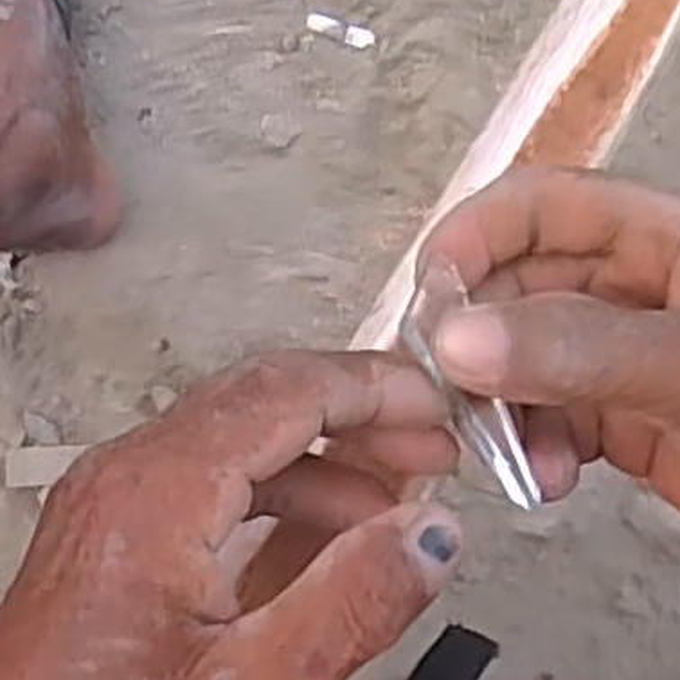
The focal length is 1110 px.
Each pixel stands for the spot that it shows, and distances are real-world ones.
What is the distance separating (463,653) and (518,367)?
0.804 feet

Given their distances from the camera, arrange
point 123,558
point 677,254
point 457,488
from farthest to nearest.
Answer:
point 457,488, point 677,254, point 123,558

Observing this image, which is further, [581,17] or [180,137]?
[180,137]

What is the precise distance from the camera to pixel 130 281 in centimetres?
67.6

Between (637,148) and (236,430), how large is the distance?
46.0 cm

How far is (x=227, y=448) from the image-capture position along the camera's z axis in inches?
9.27

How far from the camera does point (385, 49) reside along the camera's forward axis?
667 mm

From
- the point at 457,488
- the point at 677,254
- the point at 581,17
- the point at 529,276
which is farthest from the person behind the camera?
the point at 457,488

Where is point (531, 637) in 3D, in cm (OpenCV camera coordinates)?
(10.6, 16.6, 63.5)

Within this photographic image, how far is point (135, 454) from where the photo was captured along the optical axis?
0.761 ft

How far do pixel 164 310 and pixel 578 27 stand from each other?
0.364m

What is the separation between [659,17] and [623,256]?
148 millimetres

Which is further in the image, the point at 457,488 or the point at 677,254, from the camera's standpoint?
the point at 457,488

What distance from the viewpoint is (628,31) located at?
388 mm

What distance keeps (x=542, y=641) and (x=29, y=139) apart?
0.391m

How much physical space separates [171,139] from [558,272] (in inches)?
16.21

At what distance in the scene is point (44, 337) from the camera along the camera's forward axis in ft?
2.214

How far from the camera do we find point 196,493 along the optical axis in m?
0.229

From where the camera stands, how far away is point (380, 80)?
0.666m

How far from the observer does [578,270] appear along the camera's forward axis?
0.975ft

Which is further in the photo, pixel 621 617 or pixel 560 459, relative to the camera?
pixel 621 617

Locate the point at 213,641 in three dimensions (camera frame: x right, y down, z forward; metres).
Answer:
(-0.026, 0.062, 0.230)

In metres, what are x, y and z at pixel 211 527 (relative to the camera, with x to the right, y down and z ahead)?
(-0.027, 0.039, 0.230)
